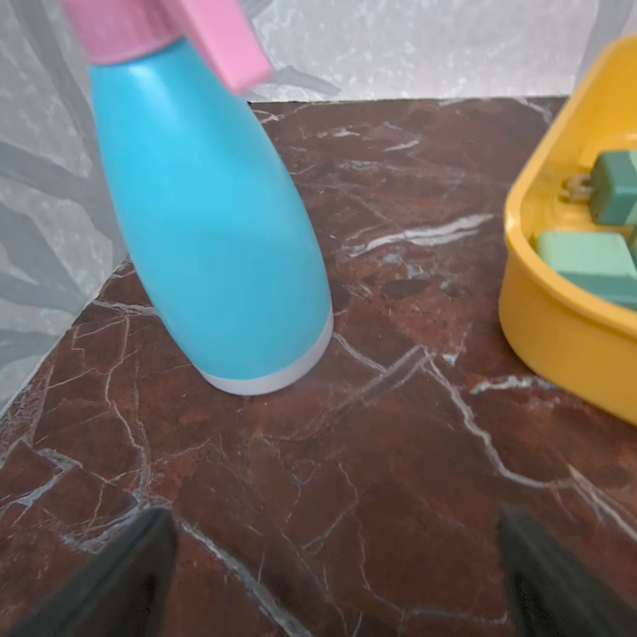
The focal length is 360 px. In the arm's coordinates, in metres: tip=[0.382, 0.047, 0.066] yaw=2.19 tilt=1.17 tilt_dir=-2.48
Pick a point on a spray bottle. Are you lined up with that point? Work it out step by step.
Spray bottle: pixel (210, 235)
Going straight down, the gripper lands at: (349, 564)
Offset right in the picture ≈ -0.039 m
Offset up in the picture ≈ 0.080 m
Picture right, in the arm's axes = (cos(yaw), sin(yaw)) = (cos(2.19), sin(2.19)) = (-0.580, 0.814)
Picture up, in the arm's axes = (-sin(yaw), cos(yaw)) = (-0.814, -0.580)
Move = offset right × picture right + offset up × picture up = -0.039 × (-0.580, 0.814) + 0.080 × (-0.814, -0.580) = (-0.042, -0.078) m
Goal = tip + move = (0.382, 0.047) + (-0.042, -0.078) = (0.340, -0.031) m
Distance to move = √((-0.042)² + (-0.078)²) = 0.089 m
Lined up (within 0.02 m)? 0.089 ≥ 0.02, so no
